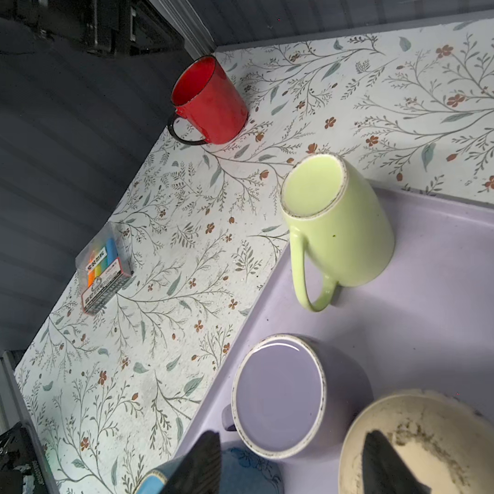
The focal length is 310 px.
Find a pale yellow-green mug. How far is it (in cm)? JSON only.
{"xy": [334, 216], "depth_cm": 22.4}
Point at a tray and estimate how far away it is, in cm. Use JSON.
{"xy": [491, 316], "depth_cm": 23.8}
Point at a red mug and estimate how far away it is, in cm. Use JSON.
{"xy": [205, 97], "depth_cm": 43.4}
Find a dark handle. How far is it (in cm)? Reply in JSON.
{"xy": [193, 143], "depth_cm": 49.1}
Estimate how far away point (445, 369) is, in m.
0.240
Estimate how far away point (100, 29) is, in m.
0.300
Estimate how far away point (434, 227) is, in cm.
28.6
